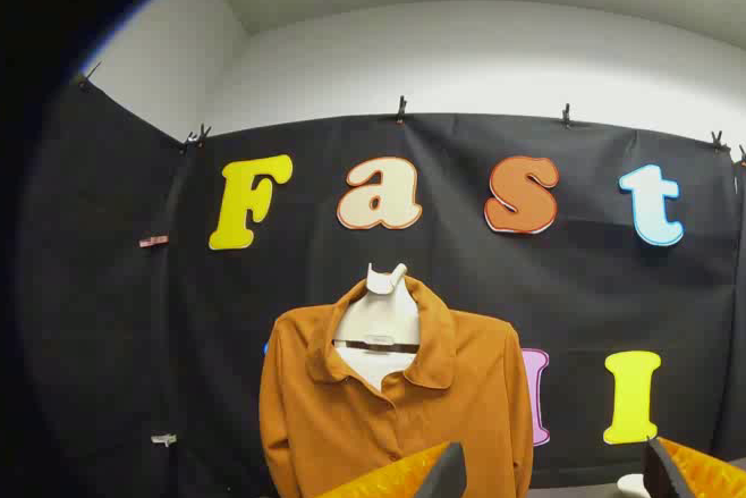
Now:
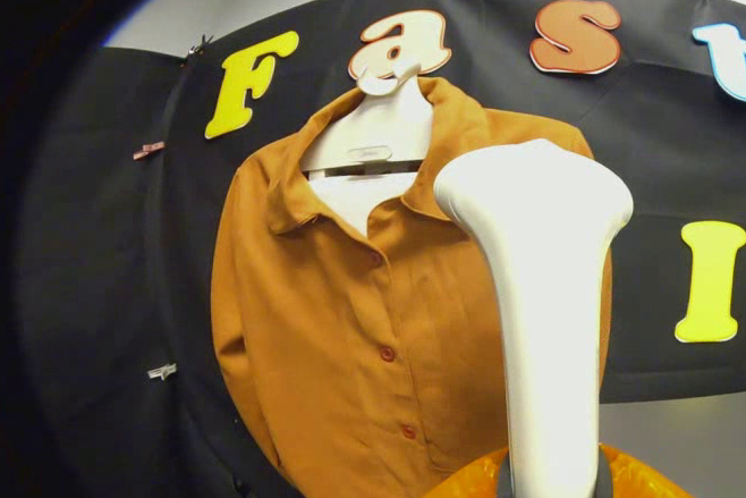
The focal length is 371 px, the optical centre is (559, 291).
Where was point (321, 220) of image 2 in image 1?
[350, 379]
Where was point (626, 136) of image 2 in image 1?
[560, 287]
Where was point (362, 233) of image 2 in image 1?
[378, 390]
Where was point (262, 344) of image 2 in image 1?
[303, 444]
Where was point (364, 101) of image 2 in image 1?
[369, 294]
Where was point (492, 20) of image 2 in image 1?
[455, 172]
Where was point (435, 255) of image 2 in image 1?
[424, 404]
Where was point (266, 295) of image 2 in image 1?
[309, 418]
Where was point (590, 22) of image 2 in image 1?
[533, 180]
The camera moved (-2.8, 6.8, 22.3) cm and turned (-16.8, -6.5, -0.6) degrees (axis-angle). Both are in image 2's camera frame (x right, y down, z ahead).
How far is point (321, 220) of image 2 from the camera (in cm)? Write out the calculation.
Match in image 1: (350, 379)
Lens distortion: too large to triangulate
Depth by eye ≈ 27.3 cm
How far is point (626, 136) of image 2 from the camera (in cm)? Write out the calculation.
Match in image 1: (560, 287)
Lens distortion: too large to triangulate
Depth by eye ≈ 68.7 cm
